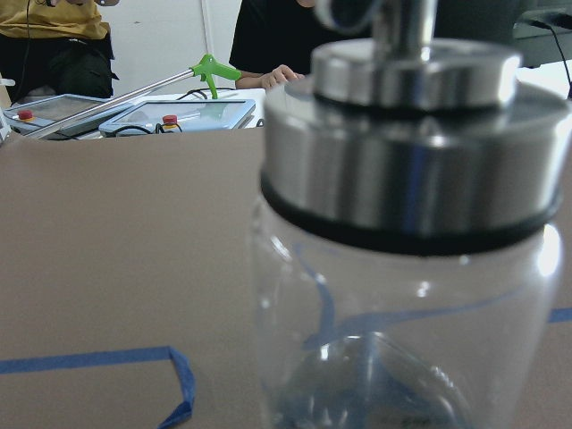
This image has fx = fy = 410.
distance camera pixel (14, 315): 27.2 cm.
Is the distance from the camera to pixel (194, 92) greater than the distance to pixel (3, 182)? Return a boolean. True
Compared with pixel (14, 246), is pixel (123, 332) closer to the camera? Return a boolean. True
